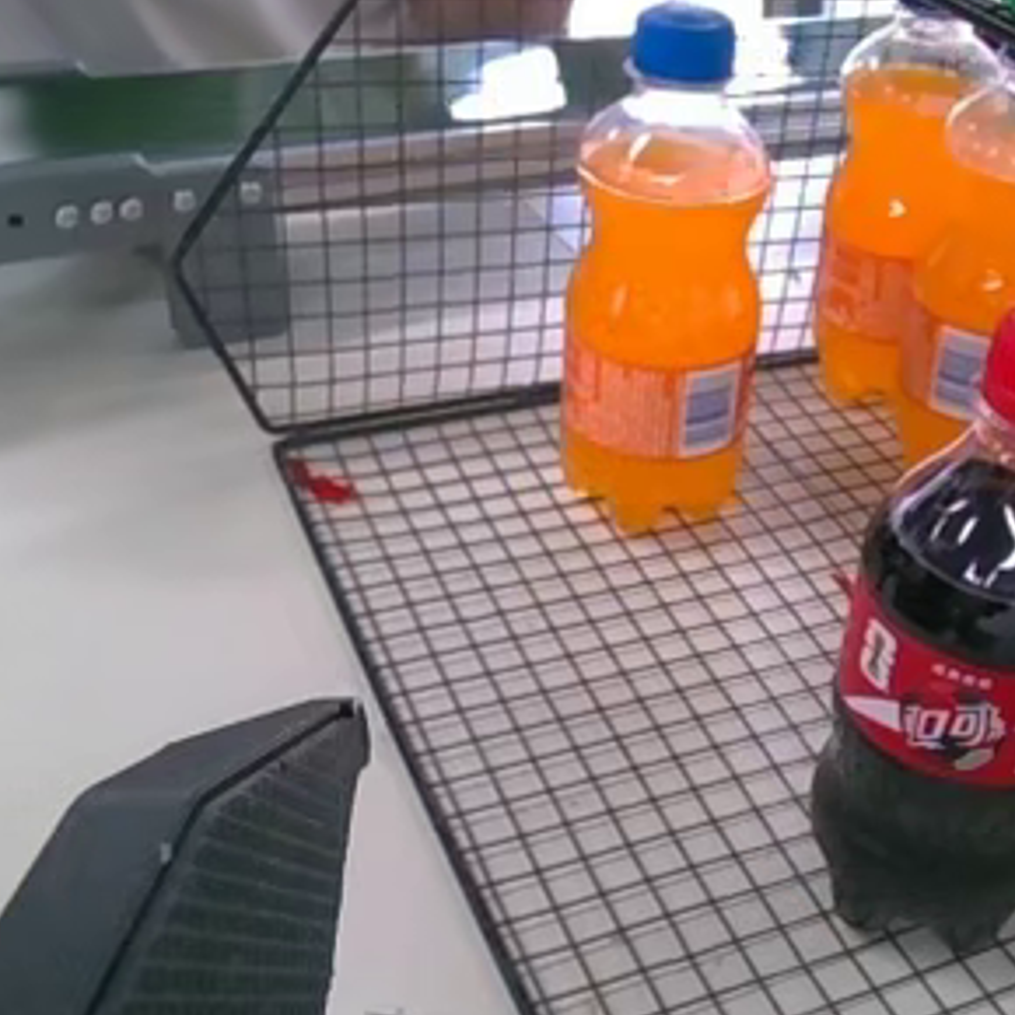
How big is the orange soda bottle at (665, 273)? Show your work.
Actual span ≈ 16.0 cm
Endpoints: (648, 531), (684, 4)
Span in the image = √((684 − 648)² + (531 − 4)²) = 528 px
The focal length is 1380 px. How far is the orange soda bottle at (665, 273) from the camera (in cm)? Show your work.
Depth = focal length × actual span ÷ span in the image = 1380 × 16.0 ÷ 528 = 41.8 cm
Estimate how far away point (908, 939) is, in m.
0.347
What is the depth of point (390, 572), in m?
0.435
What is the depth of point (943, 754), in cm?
30.1
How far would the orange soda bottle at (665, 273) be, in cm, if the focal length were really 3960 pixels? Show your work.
Depth = focal length × actual span ÷ span in the image = 3960 × 16.0 ÷ 528 = 120.0 cm
